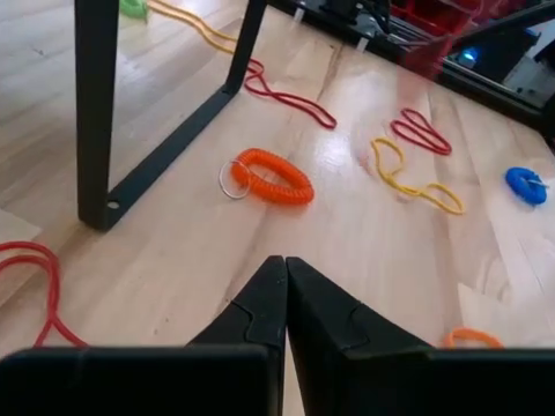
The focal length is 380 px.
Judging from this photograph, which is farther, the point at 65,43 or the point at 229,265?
the point at 65,43

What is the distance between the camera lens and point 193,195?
227 millimetres

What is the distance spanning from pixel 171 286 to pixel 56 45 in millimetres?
242

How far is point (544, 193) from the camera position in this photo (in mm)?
405

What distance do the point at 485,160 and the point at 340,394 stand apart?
451 millimetres

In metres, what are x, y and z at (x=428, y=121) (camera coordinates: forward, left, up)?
(0.462, -0.180, 0.103)

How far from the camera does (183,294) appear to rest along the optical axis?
6.97 inches

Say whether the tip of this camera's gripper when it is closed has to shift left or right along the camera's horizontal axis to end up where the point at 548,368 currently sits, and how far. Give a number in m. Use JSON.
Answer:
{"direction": "right", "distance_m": 0.023}

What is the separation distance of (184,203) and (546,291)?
0.275 metres

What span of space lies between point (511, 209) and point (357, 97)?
195 millimetres

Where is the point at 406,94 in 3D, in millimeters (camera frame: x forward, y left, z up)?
(507, -169, 150)

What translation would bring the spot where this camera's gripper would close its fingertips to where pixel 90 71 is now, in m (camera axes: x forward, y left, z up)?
(0.016, 0.068, 0.068)

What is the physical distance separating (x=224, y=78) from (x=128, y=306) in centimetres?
25.7

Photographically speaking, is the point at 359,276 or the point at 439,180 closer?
the point at 359,276

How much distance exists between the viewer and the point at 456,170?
0.391m

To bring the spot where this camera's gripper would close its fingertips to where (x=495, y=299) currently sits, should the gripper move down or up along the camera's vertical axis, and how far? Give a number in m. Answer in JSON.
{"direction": "down", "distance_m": 0.043}

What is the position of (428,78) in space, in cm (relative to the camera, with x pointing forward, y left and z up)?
(59.5, -23.2, 20.1)

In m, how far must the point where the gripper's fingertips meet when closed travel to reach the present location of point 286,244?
0.117

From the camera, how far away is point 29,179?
190mm

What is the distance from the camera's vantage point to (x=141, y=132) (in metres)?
0.252

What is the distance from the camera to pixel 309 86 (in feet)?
1.351

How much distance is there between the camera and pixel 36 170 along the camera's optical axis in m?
0.196

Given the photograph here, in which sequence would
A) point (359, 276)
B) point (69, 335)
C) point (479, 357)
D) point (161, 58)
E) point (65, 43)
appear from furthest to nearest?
point (161, 58) → point (65, 43) → point (359, 276) → point (69, 335) → point (479, 357)

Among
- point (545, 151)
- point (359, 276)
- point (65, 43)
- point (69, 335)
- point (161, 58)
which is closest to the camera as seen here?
point (69, 335)

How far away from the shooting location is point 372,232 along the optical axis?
0.267m

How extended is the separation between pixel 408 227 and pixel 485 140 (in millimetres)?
278

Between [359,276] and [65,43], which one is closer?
[359,276]
